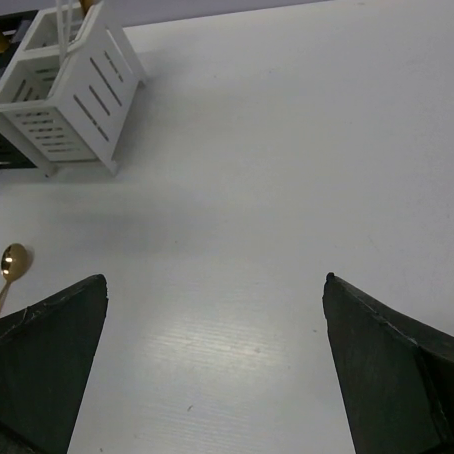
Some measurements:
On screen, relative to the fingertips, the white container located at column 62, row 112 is higher.
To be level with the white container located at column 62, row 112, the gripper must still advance 298 mm.
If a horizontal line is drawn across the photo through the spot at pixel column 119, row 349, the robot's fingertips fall above it.
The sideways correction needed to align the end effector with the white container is 179 mm to the left.
